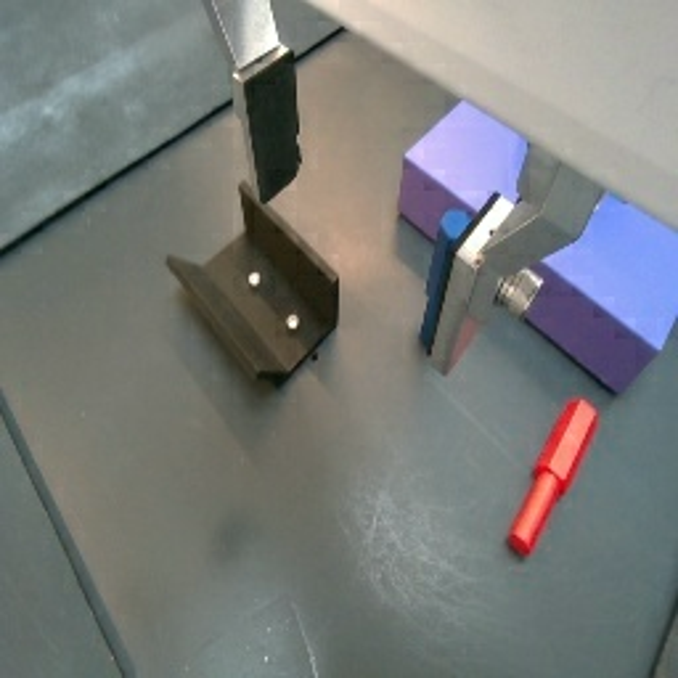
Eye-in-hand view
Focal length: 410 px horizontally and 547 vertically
Q: Is the fixture at (260,308) set back farther from the camera than the spot at (258,25)? (yes/no)
A: yes
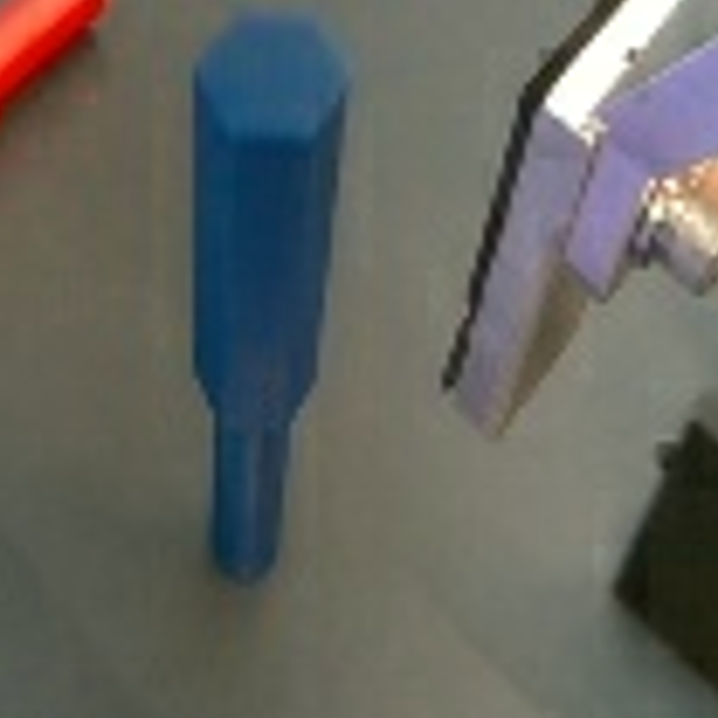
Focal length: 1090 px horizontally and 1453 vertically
Q: Is the spot at (286,238) set back farther from the camera than the spot at (528,507)? (yes/no)
A: no
